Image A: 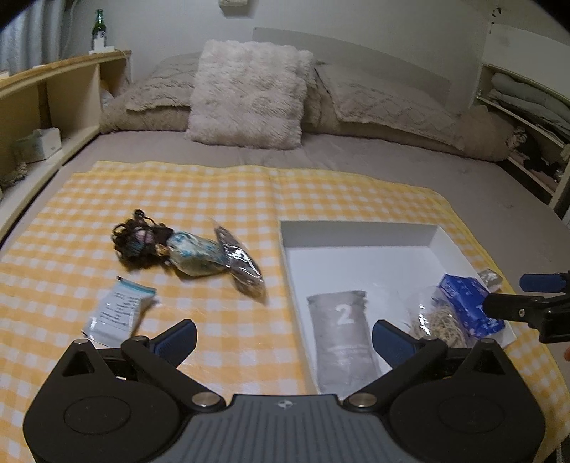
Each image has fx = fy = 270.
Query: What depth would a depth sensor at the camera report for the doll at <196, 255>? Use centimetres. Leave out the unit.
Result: 33.8
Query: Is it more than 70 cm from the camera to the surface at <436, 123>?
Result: yep
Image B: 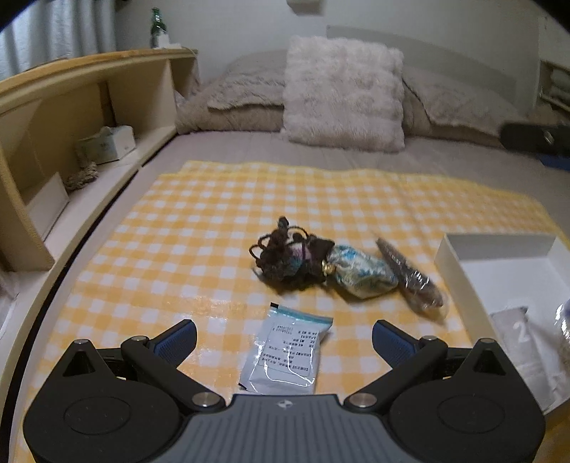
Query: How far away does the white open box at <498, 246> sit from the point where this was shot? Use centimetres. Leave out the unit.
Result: 32.5
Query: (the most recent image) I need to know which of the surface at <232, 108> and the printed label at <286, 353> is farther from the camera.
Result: surface at <232, 108>
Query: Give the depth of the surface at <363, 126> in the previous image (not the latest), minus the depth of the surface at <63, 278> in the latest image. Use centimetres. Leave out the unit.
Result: 59.5
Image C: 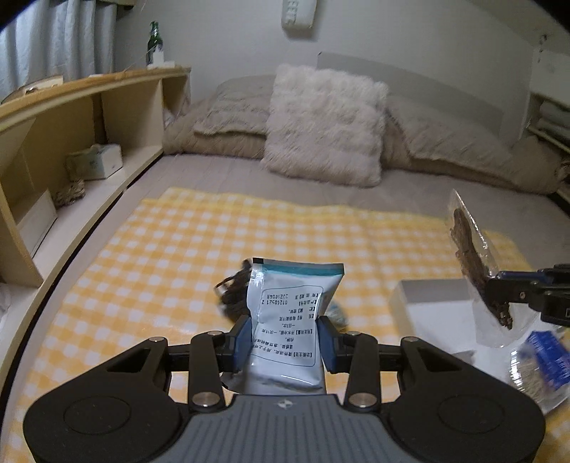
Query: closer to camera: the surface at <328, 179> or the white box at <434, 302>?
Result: white box at <434, 302>
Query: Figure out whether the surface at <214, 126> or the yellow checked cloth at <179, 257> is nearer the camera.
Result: yellow checked cloth at <179, 257>
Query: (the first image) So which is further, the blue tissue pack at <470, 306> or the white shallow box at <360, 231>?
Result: white shallow box
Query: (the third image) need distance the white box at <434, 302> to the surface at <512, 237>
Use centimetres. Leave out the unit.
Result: 50.9
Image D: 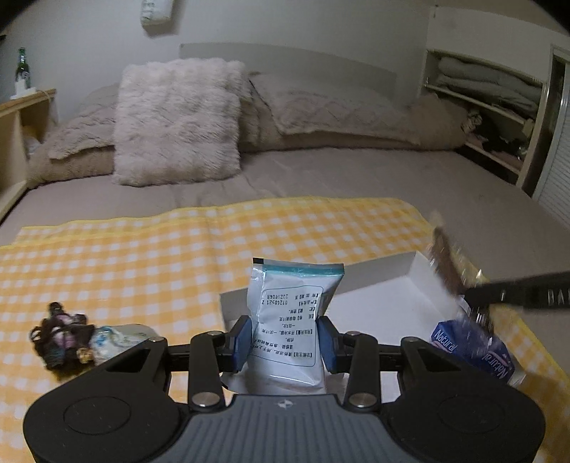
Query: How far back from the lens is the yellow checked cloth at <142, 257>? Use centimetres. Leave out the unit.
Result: 40.2
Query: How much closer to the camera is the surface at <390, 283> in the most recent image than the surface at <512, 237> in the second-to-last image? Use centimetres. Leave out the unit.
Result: 19.4
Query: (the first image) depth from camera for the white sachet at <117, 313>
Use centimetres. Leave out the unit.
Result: 26.7
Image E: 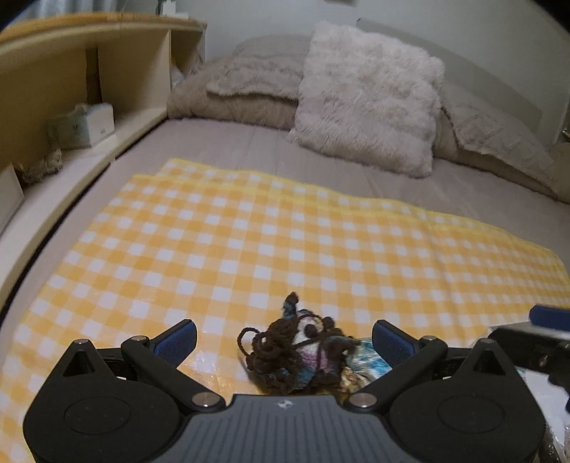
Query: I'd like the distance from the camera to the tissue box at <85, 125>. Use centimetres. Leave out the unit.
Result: 37.7
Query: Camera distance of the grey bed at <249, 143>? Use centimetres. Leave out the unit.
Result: 55.1
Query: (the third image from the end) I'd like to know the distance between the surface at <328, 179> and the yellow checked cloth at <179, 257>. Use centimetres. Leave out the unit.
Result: 47.9
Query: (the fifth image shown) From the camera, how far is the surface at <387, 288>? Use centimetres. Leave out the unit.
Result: 31.5
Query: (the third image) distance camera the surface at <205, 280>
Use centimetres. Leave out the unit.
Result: 39.1
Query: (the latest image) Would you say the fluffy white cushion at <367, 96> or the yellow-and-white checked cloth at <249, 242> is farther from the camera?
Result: fluffy white cushion
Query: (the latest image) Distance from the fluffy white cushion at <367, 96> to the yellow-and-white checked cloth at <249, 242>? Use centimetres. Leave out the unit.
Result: 43.4
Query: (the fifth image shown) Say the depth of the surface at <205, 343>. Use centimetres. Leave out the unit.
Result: 22.4
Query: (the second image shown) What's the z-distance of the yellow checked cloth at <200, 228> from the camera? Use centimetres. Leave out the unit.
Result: 38.8
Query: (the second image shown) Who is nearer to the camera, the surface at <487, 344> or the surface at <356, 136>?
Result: surface at <487, 344>
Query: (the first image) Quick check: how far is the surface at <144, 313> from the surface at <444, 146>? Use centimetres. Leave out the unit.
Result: 128.7
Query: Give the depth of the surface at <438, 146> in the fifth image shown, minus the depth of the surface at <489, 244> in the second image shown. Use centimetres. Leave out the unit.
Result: 34.1
